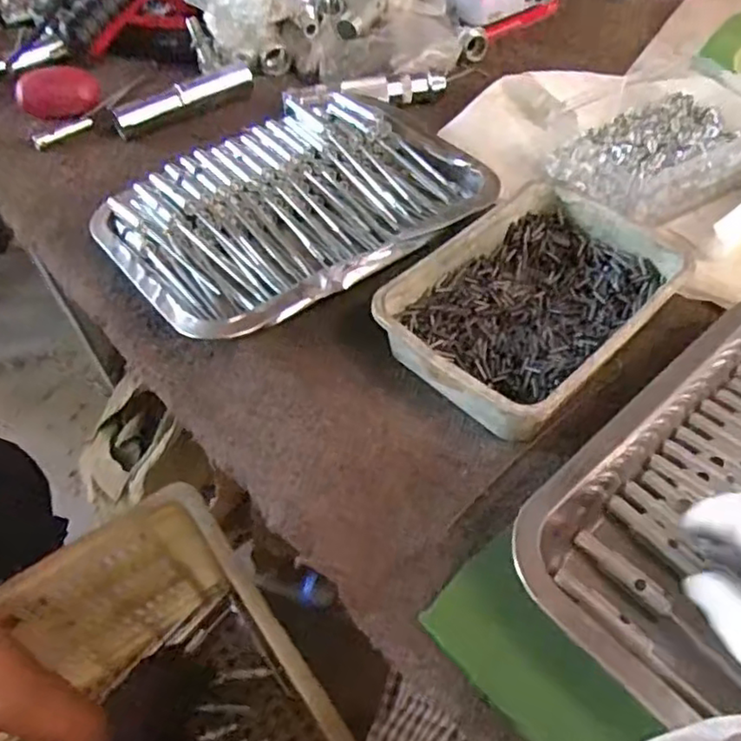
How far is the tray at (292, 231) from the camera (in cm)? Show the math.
Opposite edges: (143, 295), (432, 133)
Actual size ~ 23.7 cm
Apparent size = sqrt((432 - 143)**2 + (295 - 133)**2) = 331 px
Focal length ~ 660 px
Depth = focal length * actual size / apparent size = 660 * 23.7 / 331 = 47.3 cm
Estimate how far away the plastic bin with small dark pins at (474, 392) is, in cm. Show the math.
Opposite edges: (476, 422), (668, 231)
Actual size ~ 16.9 cm
Apparent size = sqrt((668 - 476)**2 + (422 - 231)**2) = 271 px
Depth = focal length * actual size / apparent size = 660 * 16.9 / 271 = 41.2 cm
